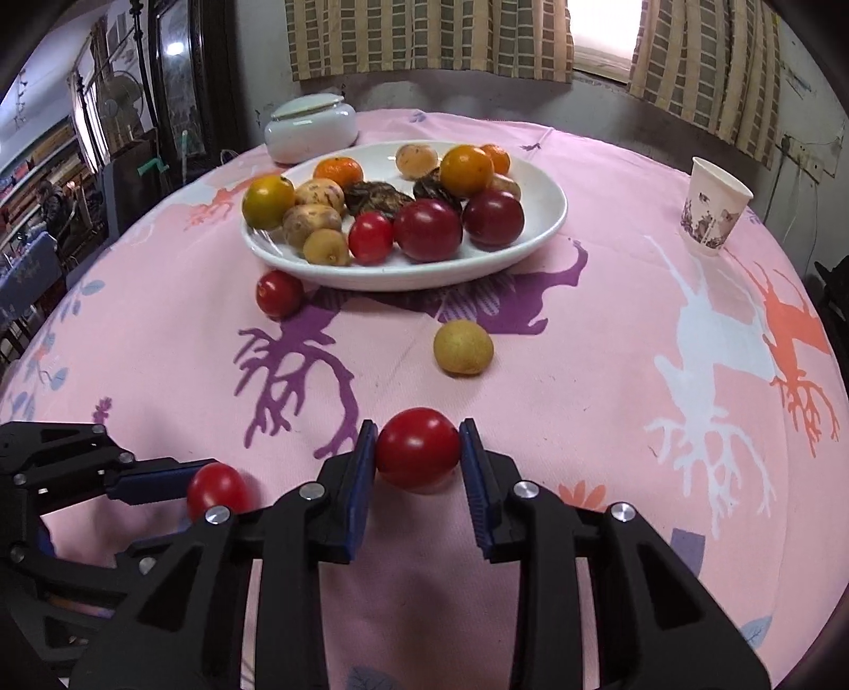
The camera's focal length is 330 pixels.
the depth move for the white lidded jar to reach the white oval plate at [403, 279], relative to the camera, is closer
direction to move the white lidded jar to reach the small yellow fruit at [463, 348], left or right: right
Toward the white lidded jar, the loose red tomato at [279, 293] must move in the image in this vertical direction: up.
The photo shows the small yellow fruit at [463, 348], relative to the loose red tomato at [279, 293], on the right.
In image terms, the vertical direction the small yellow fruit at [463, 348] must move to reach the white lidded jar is up.
